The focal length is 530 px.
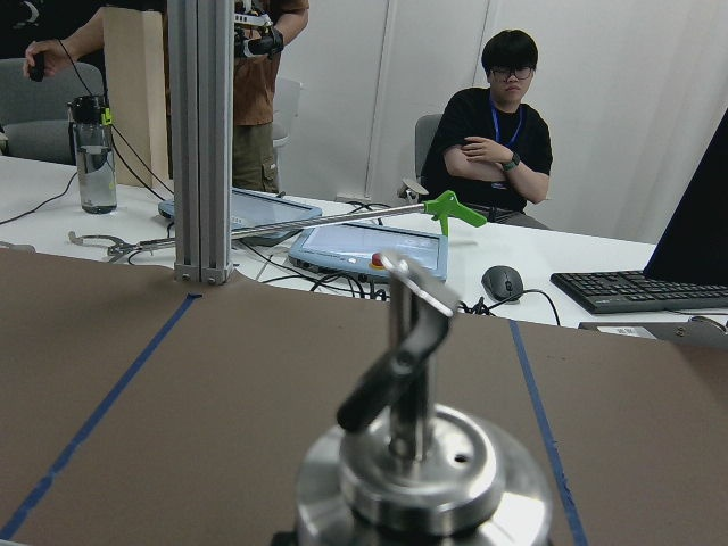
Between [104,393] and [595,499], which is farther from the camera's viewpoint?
[104,393]

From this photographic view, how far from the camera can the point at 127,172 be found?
1273mm

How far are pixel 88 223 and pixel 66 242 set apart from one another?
0.10m

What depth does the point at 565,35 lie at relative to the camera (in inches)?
88.97

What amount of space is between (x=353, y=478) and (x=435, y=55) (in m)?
2.39

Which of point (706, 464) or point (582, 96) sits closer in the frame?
point (706, 464)

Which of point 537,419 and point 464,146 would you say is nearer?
point 537,419

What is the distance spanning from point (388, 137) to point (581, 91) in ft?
2.90

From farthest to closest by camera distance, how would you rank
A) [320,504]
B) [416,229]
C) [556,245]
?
1. [556,245]
2. [416,229]
3. [320,504]

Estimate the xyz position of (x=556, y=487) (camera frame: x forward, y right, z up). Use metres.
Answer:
(0.434, 0.158, -0.179)

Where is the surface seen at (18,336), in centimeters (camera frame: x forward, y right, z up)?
(53.3, -35.2, -6.6)

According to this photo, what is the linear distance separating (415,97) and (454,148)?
22.26 inches

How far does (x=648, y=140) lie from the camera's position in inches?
94.05

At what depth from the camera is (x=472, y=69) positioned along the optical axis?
2340 mm

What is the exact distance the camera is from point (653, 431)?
512mm

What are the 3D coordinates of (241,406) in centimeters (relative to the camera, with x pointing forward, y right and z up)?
(47.7, -11.2, -12.3)

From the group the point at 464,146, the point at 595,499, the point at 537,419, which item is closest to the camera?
the point at 595,499

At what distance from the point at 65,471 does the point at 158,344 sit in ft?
0.57

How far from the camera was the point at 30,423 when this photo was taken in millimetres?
429

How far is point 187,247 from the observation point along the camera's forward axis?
644 millimetres

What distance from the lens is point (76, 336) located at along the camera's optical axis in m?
0.54

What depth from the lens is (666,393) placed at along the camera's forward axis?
0.57 meters

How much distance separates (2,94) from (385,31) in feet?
5.25
